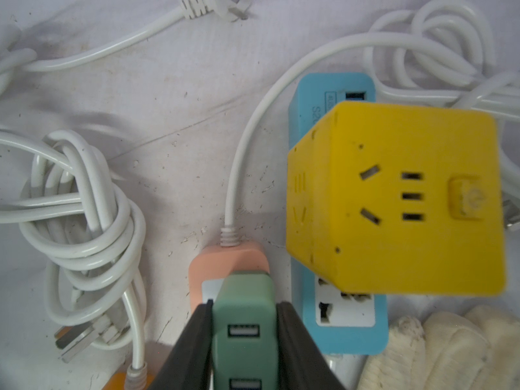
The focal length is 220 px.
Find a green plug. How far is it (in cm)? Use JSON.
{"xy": [245, 348], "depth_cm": 8.1}
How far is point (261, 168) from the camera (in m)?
0.167
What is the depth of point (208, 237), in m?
0.163
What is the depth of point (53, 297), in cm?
13.3
